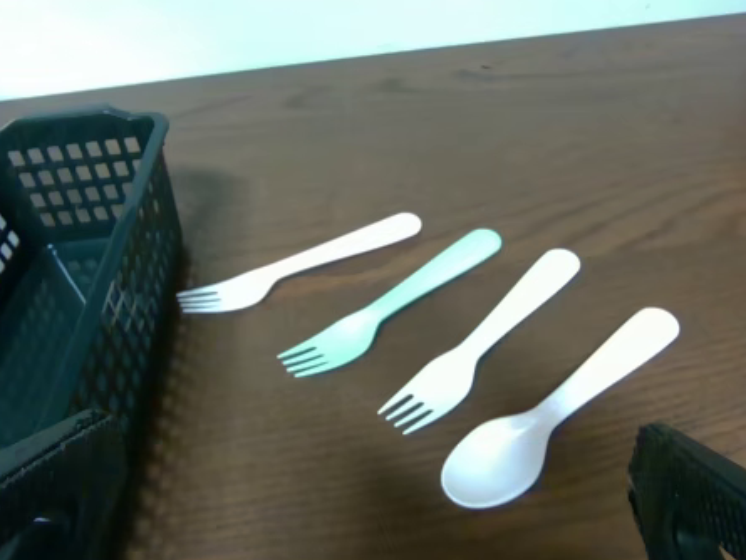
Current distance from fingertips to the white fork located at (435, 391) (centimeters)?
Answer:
17.8 cm
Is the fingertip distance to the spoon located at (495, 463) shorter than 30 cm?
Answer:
Yes
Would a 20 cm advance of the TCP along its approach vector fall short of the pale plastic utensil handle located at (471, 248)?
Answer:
Yes
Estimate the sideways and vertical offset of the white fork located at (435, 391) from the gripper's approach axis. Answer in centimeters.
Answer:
Right by 3.0 cm, then down by 9.9 cm
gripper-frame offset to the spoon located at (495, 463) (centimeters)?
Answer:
Right by 5.3 cm, then down by 10.8 cm, then forward by 10.8 cm
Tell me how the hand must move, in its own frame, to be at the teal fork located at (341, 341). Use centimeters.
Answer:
Left by 1.8 cm, then down by 9.1 cm, then forward by 17.9 cm
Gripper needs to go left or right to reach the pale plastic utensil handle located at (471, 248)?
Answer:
Right
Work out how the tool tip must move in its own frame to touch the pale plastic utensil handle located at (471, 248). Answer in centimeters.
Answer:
Right by 6.1 cm, then down by 6.5 cm, then forward by 24.5 cm
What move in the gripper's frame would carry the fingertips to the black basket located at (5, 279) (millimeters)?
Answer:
Left by 228 mm, then down by 78 mm, then forward by 226 mm
